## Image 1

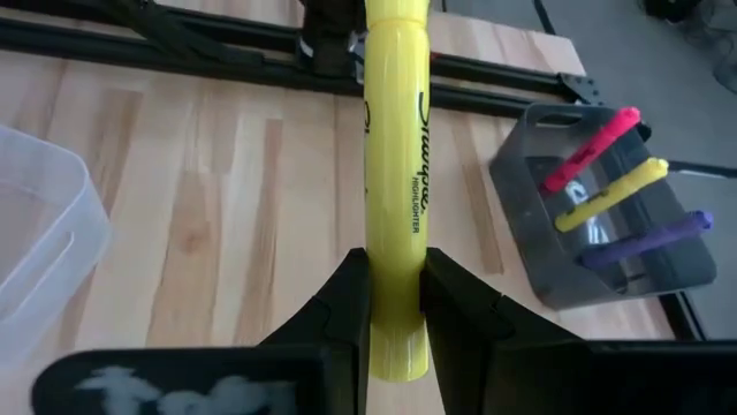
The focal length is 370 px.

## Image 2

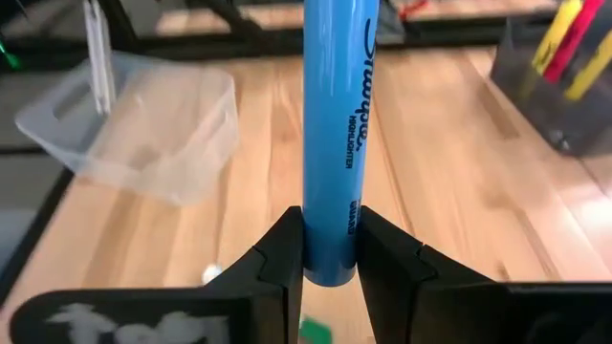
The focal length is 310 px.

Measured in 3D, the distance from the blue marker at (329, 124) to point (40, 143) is 365 mm.
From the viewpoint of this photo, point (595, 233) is 293 mm away.
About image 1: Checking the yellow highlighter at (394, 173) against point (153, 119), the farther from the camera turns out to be point (153, 119).
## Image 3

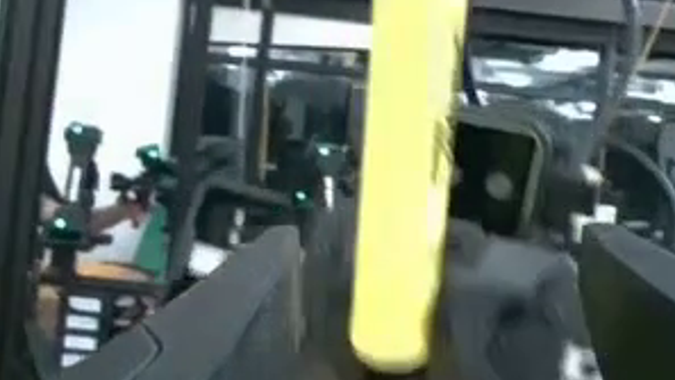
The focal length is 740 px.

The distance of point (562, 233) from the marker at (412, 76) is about 143 mm.
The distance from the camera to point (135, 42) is 3497 mm.
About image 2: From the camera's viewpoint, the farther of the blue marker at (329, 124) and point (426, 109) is point (426, 109).
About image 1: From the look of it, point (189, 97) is 367 mm from the camera.
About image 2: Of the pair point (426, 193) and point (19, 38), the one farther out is point (19, 38).
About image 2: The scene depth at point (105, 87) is 435 mm.
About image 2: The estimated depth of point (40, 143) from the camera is 315 mm.
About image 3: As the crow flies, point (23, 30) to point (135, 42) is 3112 mm.
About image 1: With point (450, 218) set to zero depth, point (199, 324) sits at -102 mm.
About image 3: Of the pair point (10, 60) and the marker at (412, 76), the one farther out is point (10, 60).
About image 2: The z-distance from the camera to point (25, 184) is 360 mm.
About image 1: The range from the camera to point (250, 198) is 335 mm.
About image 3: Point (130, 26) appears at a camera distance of 3489 mm.
